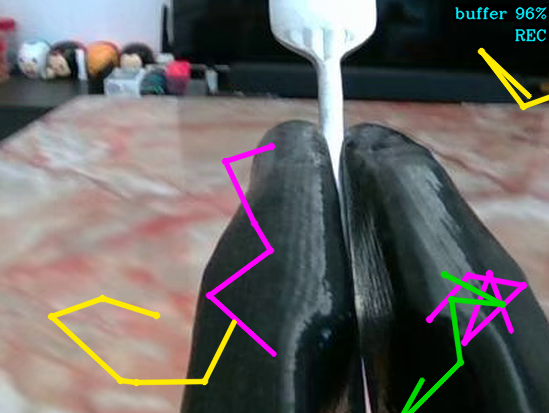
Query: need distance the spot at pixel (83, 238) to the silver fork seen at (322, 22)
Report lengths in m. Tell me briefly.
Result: 0.365 metres or so.
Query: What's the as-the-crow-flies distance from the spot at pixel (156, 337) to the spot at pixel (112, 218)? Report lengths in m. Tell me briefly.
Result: Around 0.168 metres.
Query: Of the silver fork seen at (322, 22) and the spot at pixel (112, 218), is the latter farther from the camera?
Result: yep
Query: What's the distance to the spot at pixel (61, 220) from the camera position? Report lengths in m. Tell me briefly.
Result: 0.464 metres, roughly.
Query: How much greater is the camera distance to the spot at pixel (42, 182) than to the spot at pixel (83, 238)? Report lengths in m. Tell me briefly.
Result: Around 0.104 metres deeper.
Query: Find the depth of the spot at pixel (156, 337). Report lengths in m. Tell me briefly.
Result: Its depth is about 0.330 metres.
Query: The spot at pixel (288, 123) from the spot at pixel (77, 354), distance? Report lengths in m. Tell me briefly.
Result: Just about 0.267 metres.
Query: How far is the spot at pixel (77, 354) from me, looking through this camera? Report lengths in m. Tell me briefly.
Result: Approximately 0.315 metres.
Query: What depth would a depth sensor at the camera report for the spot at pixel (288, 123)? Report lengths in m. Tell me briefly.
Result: Looks like 0.095 metres.
